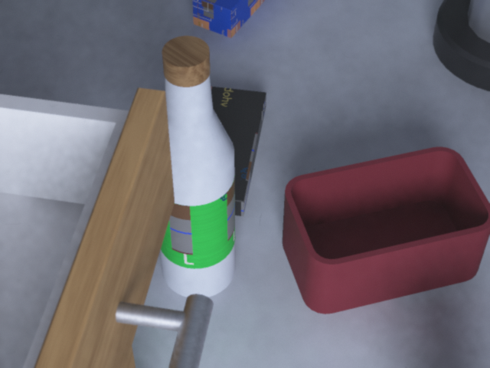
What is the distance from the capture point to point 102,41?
946mm

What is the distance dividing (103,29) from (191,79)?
0.400 m

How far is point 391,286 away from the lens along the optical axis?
727mm

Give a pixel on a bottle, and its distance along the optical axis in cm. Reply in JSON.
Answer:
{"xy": [197, 176], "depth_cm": 63.5}

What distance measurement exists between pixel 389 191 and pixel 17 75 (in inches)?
15.15

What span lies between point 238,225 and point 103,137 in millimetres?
394

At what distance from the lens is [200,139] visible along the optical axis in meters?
0.622

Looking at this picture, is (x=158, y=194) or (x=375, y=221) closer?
(x=158, y=194)

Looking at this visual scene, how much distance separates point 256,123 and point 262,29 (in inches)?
6.18

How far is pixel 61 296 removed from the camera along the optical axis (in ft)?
1.057

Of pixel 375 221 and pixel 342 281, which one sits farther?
pixel 375 221

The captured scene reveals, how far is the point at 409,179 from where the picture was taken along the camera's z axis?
776 millimetres

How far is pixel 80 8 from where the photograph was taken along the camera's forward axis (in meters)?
0.981

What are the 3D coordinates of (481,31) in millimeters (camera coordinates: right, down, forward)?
(227, -145, 892)

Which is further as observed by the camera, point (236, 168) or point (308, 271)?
point (236, 168)

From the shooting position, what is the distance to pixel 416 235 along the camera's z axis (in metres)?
0.780

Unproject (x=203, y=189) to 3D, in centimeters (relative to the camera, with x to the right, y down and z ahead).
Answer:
(-2.9, 0.4, 64.4)

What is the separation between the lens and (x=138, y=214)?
1.223 ft
